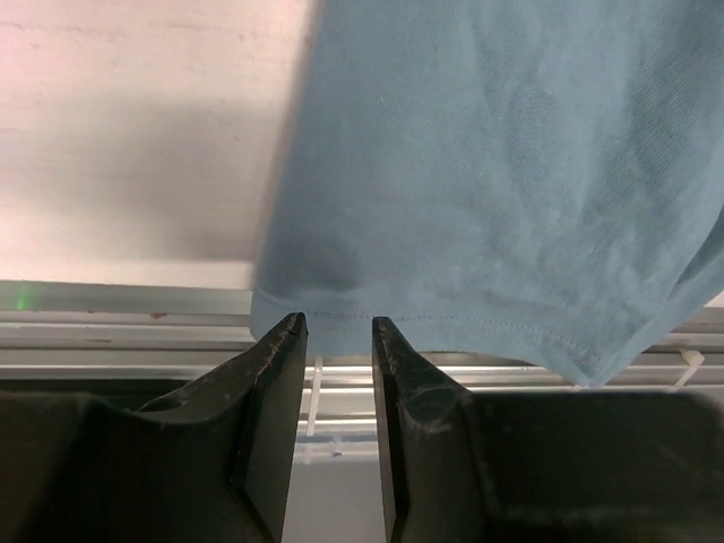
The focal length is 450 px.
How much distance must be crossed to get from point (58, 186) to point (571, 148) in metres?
0.17

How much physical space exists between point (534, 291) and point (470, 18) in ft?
0.34

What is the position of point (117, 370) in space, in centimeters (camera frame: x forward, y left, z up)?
(21.0, 11.2, -4.5)

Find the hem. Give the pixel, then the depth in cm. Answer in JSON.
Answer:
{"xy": [453, 321], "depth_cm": 19.2}

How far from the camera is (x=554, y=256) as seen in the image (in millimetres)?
170

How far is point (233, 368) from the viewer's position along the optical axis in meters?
0.10

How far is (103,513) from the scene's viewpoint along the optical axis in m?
0.04

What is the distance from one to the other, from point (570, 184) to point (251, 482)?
13.8 centimetres

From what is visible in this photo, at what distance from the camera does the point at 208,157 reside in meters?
0.14

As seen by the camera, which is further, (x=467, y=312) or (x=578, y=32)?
(x=467, y=312)

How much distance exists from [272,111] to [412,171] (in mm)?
48

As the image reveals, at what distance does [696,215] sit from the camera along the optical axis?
15.1cm

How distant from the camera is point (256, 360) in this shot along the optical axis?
10.1cm

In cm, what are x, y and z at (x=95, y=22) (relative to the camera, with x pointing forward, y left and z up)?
(11.5, 6.8, 6.7)

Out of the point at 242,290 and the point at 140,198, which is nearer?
the point at 140,198

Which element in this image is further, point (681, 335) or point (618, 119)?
point (681, 335)

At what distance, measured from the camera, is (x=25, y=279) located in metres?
0.17

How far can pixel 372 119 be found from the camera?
136mm
